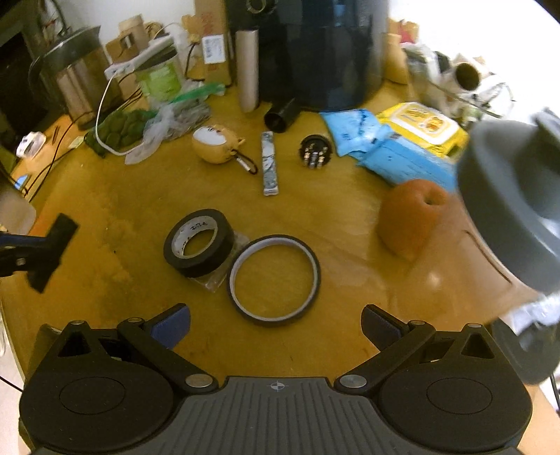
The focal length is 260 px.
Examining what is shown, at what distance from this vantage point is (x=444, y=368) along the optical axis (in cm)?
5.3

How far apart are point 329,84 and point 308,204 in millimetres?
204

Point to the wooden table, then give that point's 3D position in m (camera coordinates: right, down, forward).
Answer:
(105, 195), at (-0.263, -0.074, 0.336)

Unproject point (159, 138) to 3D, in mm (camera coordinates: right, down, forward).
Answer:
(-195, -175, 378)

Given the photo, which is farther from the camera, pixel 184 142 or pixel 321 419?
pixel 184 142

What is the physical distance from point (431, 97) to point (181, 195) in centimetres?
38.1

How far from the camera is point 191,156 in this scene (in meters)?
0.353

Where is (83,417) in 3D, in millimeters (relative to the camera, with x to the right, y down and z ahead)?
(-38, 34, 32)

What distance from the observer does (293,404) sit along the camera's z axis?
47 millimetres

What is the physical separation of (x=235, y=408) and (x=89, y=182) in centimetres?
47.0

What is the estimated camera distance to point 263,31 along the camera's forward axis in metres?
0.281

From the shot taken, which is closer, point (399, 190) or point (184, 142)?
point (399, 190)

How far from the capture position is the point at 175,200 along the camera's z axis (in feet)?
1.020

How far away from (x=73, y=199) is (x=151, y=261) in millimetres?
244

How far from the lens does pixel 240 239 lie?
0.865 feet

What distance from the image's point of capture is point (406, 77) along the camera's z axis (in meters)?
0.425

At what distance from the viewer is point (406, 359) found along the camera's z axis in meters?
0.064

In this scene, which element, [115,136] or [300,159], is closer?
[300,159]
